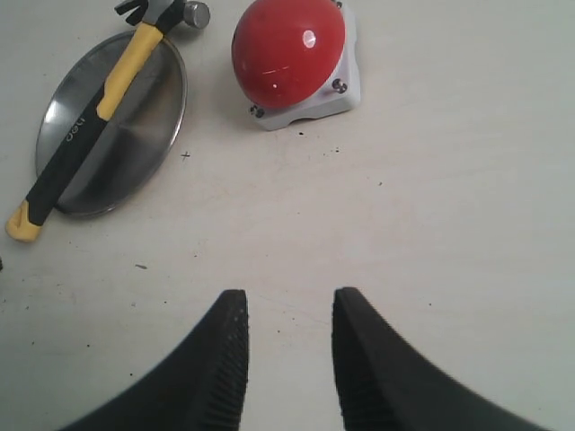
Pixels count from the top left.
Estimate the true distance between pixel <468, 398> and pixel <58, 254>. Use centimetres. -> approximately 46.5cm
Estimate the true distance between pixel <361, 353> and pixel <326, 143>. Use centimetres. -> approximately 27.0cm
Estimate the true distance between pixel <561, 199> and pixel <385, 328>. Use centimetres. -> approximately 21.8cm
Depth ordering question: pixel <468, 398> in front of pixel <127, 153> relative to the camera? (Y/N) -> Y
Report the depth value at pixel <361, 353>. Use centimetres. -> approximately 8.5cm
